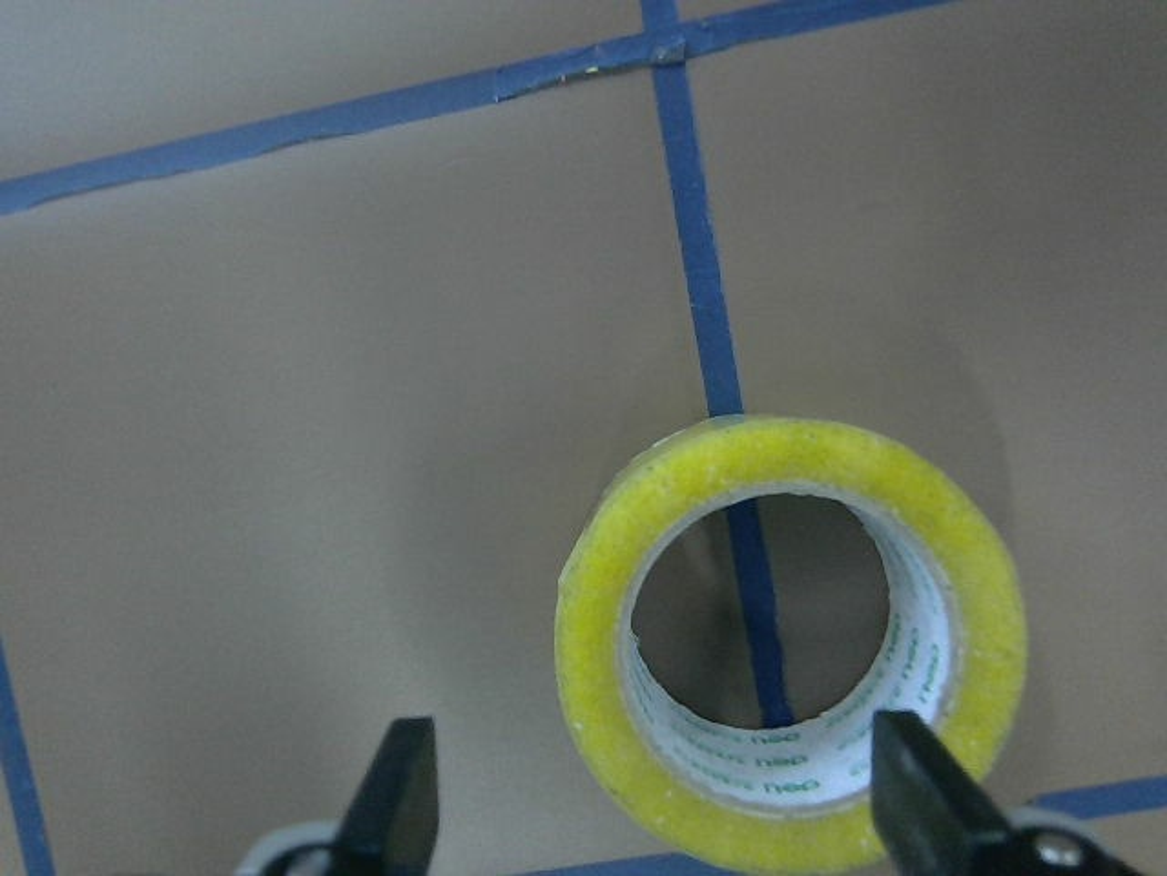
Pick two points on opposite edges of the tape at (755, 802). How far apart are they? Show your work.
Actual span: about 11.2 cm
Edges: (557, 645), (1023, 645)
Apparent span = 1023 - 557 = 466 px
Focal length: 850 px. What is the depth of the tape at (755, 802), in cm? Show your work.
Depth = focal length * actual span / apparent span = 850 * 11.2 / 466 = 20.4 cm
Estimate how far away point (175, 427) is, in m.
0.260
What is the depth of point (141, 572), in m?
0.264
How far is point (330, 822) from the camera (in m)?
0.266
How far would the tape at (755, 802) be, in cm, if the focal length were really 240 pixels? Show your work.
Depth = focal length * actual span / apparent span = 240 * 11.2 / 466 = 5.8 cm
